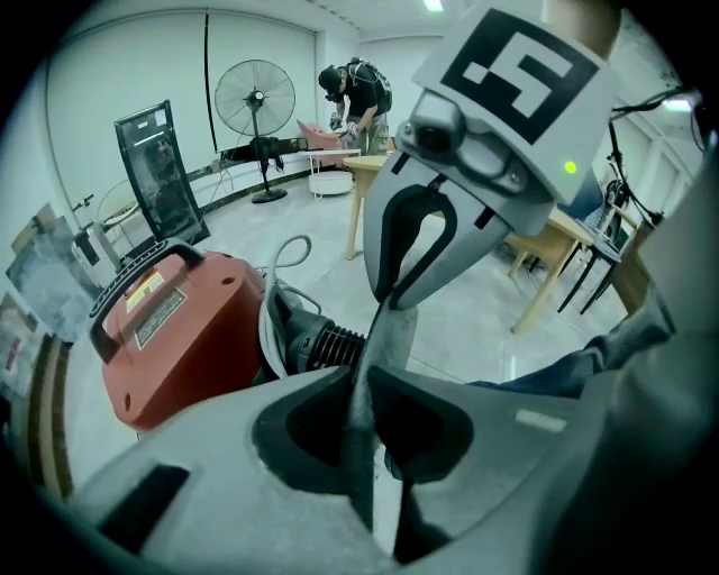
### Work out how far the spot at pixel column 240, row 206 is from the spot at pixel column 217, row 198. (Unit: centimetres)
38.3

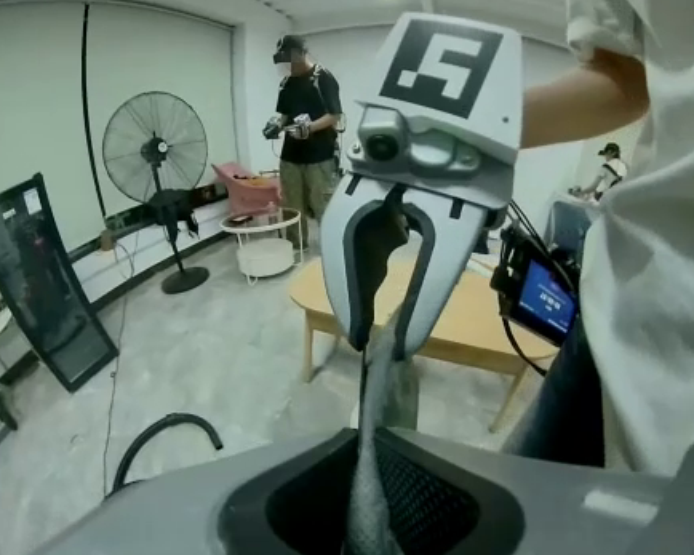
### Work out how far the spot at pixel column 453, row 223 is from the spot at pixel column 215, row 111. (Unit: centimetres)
341.9

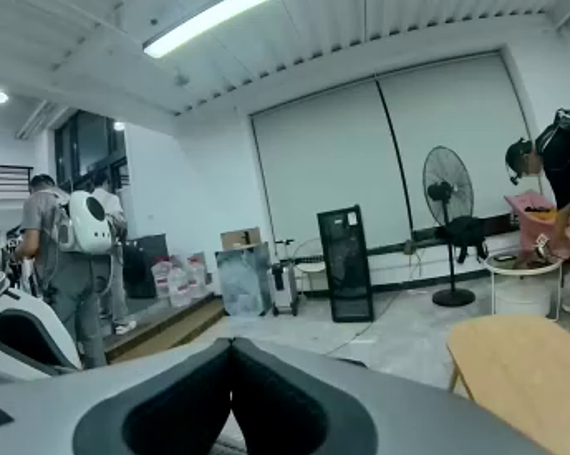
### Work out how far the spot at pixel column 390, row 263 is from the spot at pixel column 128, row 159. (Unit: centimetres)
445.3

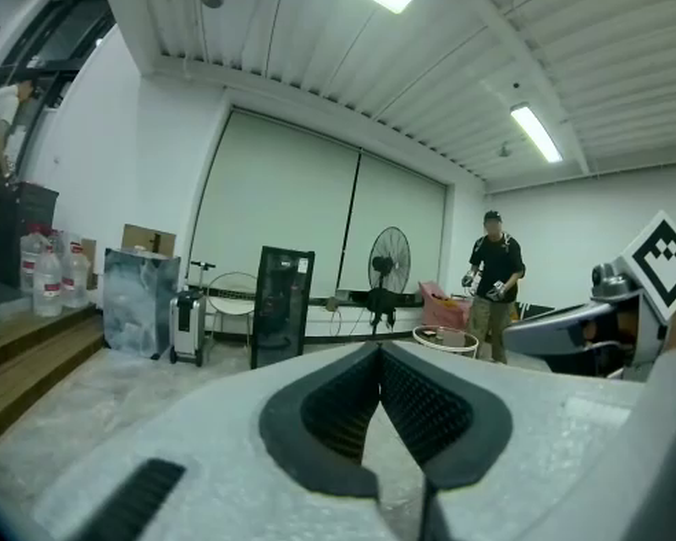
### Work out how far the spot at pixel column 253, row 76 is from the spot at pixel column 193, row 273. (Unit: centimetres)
230.9

